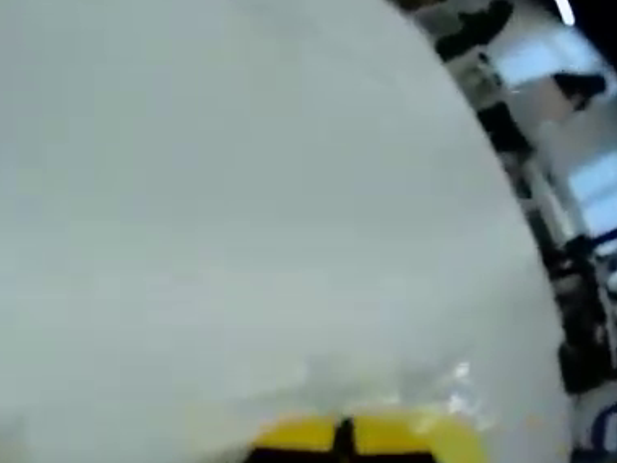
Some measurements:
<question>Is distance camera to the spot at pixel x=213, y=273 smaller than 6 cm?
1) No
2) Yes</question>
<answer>1)</answer>
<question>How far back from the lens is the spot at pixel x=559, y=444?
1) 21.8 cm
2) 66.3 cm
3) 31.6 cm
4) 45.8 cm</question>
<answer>3)</answer>
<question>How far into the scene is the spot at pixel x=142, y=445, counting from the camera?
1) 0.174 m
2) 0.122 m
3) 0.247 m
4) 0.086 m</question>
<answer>4)</answer>
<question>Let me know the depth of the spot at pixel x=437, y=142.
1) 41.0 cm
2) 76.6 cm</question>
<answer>1)</answer>
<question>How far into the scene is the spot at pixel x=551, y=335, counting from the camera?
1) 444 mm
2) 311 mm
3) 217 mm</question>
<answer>1)</answer>
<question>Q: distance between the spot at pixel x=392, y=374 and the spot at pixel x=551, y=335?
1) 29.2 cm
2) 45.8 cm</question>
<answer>2)</answer>
